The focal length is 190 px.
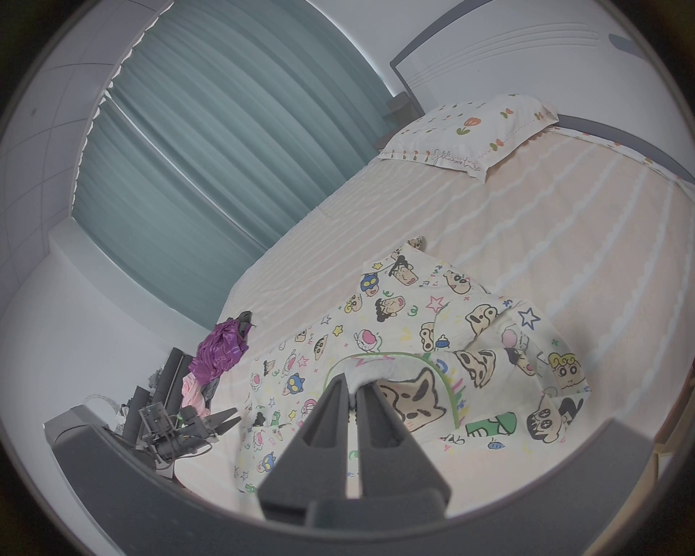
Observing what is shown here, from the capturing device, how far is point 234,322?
26.57 inches

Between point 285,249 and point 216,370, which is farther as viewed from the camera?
point 285,249

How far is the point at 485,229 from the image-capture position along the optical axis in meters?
0.277

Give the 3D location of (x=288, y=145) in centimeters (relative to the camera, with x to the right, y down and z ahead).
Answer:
(-43.7, -99.1, 117.9)

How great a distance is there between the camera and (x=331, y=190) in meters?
1.432

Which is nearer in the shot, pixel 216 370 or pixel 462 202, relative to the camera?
pixel 462 202

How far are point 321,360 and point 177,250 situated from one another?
205.2cm

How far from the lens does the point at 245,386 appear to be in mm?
463

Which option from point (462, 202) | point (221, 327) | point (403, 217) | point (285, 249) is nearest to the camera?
point (462, 202)

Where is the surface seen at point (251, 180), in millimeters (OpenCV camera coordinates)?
(-757, -774, 1279)

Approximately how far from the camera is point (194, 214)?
1.324m

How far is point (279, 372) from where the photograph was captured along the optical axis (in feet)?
1.316

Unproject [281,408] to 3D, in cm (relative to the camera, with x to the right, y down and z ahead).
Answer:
(-13.5, 26.4, 32.4)

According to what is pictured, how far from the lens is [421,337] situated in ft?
0.826

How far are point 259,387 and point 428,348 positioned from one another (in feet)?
1.371

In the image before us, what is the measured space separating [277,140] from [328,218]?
0.900m

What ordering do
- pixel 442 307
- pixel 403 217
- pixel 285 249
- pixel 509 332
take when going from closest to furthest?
1. pixel 509 332
2. pixel 442 307
3. pixel 403 217
4. pixel 285 249

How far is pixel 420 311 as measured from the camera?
271 millimetres

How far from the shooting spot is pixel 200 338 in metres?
2.067

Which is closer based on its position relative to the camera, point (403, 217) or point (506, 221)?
point (506, 221)

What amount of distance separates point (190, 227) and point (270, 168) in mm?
941

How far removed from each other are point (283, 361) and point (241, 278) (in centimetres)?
126.9

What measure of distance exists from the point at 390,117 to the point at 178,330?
127.30 inches
